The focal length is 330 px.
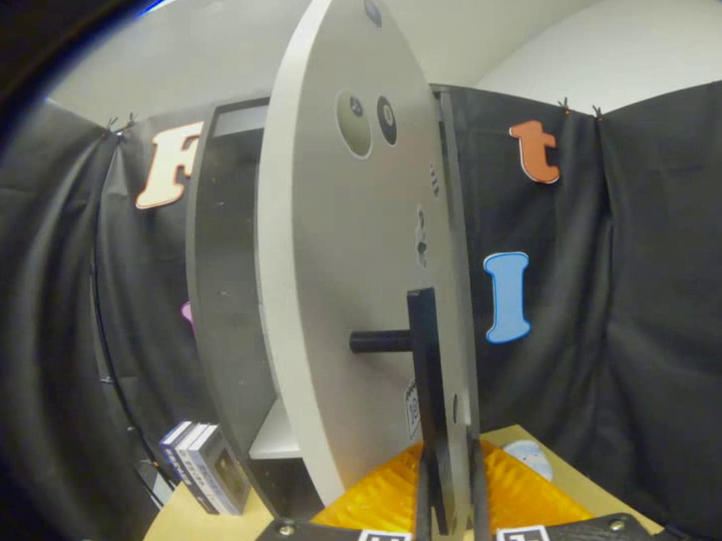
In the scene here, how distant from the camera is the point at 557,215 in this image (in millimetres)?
934

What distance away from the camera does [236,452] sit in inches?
16.20

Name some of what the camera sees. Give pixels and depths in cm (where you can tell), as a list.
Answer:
- white cabinet door (336,275)
- orange ribbed mat (382,494): 8.6 cm
- small grey box (205,465): 53.0 cm
- dark cabinet (225,275): 55.3 cm
- pale shelf (274,438): 47.0 cm

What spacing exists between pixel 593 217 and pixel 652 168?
11.89 inches

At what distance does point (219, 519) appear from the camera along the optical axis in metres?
0.509

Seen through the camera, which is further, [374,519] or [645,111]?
[645,111]

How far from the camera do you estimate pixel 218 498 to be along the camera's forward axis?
52.3 cm

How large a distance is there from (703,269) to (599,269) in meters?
0.391

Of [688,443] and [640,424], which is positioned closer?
[688,443]

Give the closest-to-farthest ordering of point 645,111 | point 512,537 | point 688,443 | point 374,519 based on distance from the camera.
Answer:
point 512,537
point 374,519
point 688,443
point 645,111

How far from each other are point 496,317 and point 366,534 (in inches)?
37.33

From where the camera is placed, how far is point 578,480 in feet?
1.519

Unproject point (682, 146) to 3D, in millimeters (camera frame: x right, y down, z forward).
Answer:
(891, -506, 556)

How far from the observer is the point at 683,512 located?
34.8 cm

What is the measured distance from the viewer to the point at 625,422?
747 millimetres

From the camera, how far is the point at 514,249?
3.020ft

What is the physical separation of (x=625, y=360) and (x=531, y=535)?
45.48 inches

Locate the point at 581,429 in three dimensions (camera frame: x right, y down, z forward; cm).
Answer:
(81.7, 69.5, 89.3)
